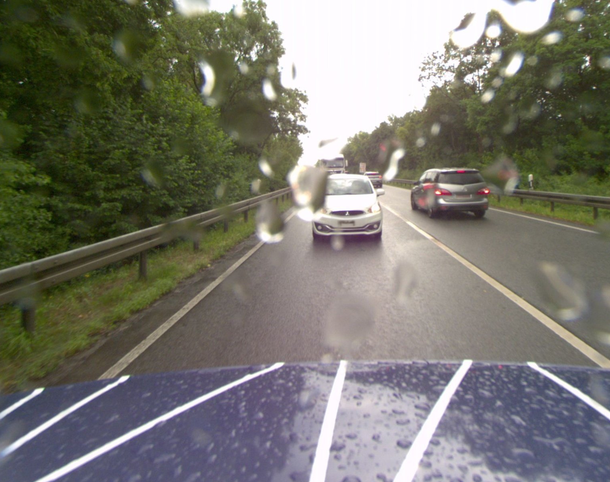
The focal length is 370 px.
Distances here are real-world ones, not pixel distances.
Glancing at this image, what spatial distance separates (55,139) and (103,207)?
1.55 m

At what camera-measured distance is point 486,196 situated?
9.09 m

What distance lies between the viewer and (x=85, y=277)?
177 inches

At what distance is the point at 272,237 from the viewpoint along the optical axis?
9906 millimetres

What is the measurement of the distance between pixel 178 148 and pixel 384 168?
165 ft

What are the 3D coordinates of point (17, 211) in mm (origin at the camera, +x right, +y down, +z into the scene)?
(-3910, -456, 5523)

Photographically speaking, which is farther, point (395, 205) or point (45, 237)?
point (395, 205)

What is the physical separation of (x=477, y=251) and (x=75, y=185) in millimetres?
7853

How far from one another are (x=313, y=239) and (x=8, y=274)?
4973mm

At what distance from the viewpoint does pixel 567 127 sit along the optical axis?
15507 mm

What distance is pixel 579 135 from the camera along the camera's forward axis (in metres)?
15.4

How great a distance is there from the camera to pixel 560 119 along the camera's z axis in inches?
653

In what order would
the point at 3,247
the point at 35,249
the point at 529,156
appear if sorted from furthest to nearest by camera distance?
the point at 529,156 > the point at 35,249 > the point at 3,247

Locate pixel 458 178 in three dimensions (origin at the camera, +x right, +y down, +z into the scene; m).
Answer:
(4.15, -1.66, 9.30)

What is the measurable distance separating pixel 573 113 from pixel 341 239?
13.4 meters

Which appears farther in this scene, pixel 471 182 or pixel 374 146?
pixel 374 146

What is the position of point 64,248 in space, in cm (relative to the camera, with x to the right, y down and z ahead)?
(-393, 4, 665)

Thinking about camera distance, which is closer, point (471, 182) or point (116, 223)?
point (116, 223)

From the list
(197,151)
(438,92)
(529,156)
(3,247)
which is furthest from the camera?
(438,92)

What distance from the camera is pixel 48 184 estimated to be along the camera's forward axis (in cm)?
711

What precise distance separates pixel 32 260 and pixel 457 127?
3268 centimetres

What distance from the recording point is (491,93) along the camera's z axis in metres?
19.4

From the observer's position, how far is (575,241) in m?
7.53
